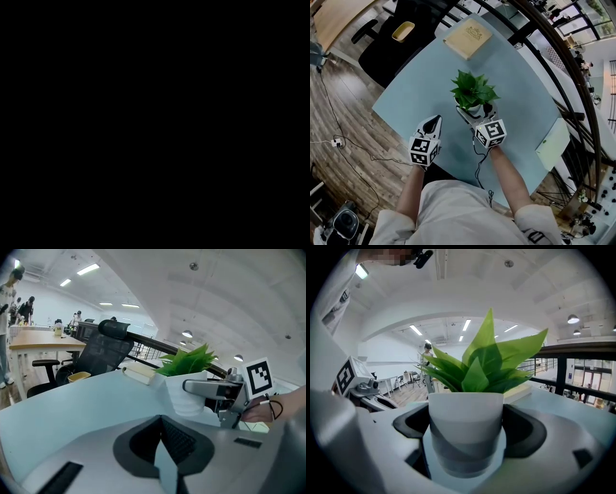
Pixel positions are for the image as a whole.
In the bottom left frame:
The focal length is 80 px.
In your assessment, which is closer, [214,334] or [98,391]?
[98,391]

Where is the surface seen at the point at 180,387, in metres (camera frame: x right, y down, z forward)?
(0.057, 0.033, 0.163)

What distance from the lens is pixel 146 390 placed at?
0.36m

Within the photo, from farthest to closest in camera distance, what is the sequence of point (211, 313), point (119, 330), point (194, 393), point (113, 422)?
1. point (211, 313)
2. point (119, 330)
3. point (113, 422)
4. point (194, 393)

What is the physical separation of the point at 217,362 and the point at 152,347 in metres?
6.92

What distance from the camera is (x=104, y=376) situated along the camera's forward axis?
33.6cm

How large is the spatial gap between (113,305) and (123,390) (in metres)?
6.26

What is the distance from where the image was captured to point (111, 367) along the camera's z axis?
2.069 ft

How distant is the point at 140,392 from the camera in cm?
33.0

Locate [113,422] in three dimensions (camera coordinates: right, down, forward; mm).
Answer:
(-92, 118, 165)

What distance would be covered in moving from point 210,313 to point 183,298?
142.0 cm

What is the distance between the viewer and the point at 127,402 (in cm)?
25.0

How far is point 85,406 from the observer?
169mm

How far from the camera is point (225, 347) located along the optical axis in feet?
14.77

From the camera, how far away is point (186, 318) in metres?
4.13

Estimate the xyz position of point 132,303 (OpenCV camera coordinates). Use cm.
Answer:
(-111.5, -362.6, 371.9)

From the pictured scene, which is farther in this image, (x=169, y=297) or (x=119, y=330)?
(x=169, y=297)

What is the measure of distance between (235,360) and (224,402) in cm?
697.4

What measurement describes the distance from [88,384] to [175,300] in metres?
4.66

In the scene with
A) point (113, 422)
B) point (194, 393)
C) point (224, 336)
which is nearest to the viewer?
point (194, 393)

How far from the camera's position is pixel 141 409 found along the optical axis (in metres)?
0.24

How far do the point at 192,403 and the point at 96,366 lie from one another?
0.74m

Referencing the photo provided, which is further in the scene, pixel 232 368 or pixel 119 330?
pixel 119 330
